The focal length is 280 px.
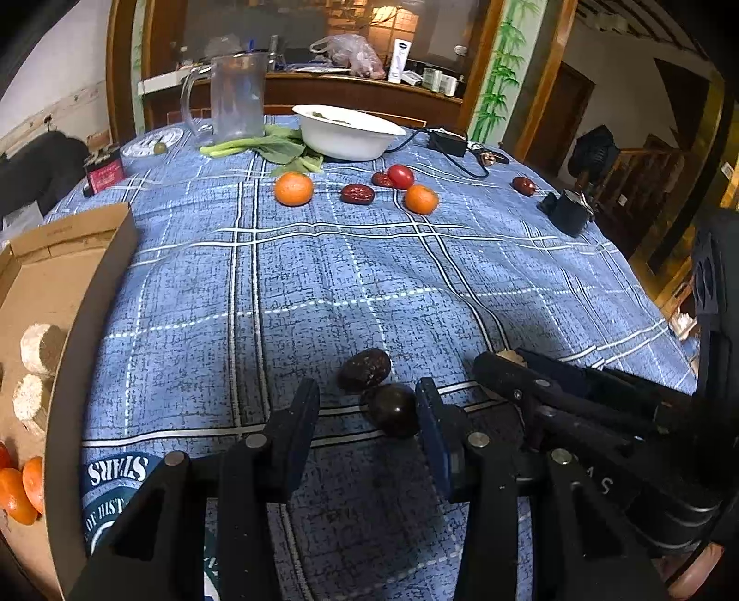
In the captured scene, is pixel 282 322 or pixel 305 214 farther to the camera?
pixel 305 214

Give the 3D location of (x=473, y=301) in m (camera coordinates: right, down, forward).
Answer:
(0.078, -0.008, 0.201)

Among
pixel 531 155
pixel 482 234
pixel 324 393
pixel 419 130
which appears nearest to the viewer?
pixel 324 393

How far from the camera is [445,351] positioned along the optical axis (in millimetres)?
166

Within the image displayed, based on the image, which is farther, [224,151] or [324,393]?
[224,151]

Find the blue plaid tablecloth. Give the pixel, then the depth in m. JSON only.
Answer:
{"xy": [323, 277], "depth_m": 0.187}

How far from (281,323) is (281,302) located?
16 millimetres

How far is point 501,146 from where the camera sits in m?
0.919

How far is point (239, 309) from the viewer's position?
16.0 centimetres

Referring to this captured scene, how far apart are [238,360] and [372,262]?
0.376 feet

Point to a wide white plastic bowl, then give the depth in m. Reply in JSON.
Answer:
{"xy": [345, 137], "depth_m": 0.281}

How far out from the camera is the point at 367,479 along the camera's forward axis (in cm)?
11.2

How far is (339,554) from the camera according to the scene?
0.281ft

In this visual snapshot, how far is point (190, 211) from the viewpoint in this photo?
0.706 ft

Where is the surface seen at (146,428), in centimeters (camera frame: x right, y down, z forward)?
(-11.2, 5.9, 10.1)

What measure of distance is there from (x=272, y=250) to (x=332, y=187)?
4.39 inches

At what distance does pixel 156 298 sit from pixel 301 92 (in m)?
0.841

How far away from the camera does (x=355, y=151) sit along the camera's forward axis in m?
0.304

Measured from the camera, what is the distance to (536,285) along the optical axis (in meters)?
0.227

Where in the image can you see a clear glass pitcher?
(235,108)
